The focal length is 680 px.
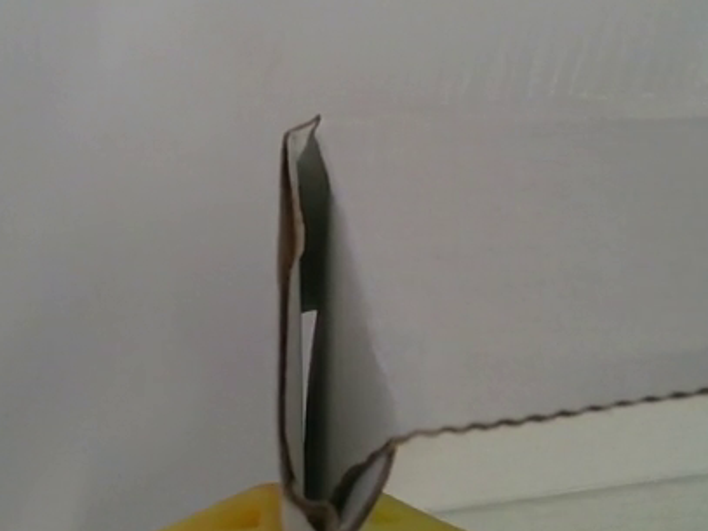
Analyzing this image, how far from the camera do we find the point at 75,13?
0.224m

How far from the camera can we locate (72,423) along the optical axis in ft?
0.726

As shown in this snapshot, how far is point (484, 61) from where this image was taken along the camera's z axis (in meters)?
0.216

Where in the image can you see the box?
(571, 289)

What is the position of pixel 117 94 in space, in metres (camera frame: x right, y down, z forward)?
(-0.079, -0.057, 0.222)

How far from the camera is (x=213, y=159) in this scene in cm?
22.0

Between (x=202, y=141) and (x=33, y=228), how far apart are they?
66 mm

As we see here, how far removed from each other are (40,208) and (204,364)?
78 mm

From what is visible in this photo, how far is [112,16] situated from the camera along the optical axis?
223 millimetres

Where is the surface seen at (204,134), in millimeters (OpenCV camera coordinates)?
(-49, -43, 220)

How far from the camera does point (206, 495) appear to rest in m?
0.218

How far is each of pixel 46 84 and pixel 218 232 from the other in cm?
7.9

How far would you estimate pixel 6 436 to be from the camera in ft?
0.730

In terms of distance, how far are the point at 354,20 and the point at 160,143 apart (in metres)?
0.074

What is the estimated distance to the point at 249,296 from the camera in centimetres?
21.9
